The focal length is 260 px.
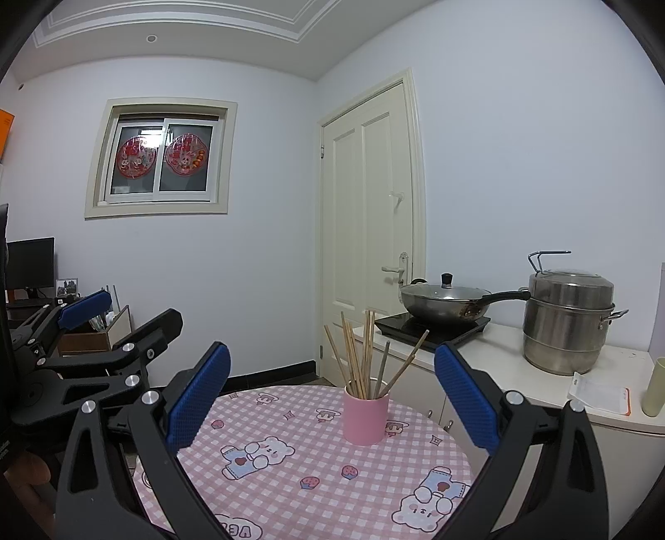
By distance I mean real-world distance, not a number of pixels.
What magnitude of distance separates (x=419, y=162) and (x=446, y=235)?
386 millimetres

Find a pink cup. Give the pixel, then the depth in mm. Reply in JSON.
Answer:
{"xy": [365, 418], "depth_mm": 376}

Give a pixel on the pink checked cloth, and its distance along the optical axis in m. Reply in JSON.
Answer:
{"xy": [317, 457], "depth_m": 0.352}

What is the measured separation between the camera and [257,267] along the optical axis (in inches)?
68.43

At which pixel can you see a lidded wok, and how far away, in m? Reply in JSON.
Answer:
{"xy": [448, 301], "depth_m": 0.667}

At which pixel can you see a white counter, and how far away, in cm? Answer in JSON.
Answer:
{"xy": [540, 374], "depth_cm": 42.4}

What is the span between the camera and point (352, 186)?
1.575m

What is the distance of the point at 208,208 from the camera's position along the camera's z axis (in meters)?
1.525

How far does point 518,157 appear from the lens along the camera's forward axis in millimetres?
718

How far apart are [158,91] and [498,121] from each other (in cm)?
206.9

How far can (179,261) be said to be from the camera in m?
1.444

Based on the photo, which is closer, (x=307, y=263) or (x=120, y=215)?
(x=120, y=215)

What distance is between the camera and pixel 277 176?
5.782ft

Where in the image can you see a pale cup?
[655,387]

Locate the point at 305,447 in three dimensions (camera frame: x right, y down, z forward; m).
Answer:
(-0.046, 0.314, 0.376)

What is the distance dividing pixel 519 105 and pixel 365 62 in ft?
3.862

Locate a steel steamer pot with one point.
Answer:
(567, 319)

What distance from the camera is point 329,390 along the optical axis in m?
0.590

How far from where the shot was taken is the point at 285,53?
1437 millimetres

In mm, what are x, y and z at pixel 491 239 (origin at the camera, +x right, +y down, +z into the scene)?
(627, -122, 863)

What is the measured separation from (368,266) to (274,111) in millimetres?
1402

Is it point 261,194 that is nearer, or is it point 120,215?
point 120,215

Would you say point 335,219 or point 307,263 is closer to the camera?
point 335,219
